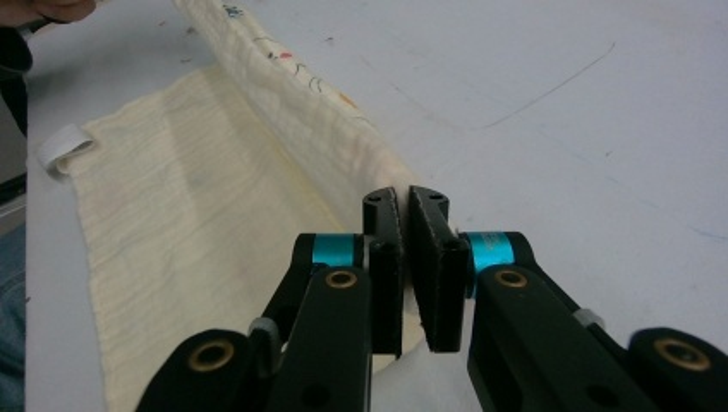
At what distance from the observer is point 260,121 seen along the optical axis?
26.7cm

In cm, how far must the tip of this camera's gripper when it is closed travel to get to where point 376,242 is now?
3.2

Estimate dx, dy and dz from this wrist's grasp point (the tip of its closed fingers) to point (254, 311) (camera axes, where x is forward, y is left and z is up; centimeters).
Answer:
(7.0, 6.2, -4.5)

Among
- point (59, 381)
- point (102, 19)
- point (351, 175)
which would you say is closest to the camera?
point (351, 175)

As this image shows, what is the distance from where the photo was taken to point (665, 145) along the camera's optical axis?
0.193 m

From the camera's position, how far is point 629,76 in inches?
8.89

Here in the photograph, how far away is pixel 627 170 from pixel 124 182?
30.8 centimetres

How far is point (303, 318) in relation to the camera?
0.195 feet

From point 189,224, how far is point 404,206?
6.12 inches

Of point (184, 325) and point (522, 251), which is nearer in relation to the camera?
point (522, 251)

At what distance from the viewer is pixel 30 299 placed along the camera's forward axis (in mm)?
215

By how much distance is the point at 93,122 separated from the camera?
0.307m

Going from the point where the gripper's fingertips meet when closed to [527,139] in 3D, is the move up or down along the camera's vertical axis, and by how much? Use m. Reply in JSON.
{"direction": "up", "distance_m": 0.044}

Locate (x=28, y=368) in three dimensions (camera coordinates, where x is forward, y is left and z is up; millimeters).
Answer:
(189, 170, -83)

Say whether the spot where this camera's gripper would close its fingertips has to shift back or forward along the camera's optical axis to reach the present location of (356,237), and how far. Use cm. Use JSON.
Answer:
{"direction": "back", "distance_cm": 2.4}

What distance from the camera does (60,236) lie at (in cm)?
24.0

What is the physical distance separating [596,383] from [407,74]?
249 mm

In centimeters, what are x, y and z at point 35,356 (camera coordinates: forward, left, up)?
(19.2, 17.0, -7.8)

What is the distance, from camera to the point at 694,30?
238mm

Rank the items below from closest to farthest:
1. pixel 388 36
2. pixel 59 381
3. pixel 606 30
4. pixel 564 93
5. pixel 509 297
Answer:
pixel 509 297, pixel 59 381, pixel 564 93, pixel 606 30, pixel 388 36

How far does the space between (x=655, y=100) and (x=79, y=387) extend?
0.338 m

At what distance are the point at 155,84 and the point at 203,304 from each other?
9.02 inches

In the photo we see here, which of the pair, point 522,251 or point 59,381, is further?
point 59,381

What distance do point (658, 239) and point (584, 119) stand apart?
8.0 cm

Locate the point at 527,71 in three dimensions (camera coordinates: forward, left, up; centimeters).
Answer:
(24.6, -10.9, 8.9)

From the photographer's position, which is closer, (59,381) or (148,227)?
(59,381)

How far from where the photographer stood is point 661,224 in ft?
0.557
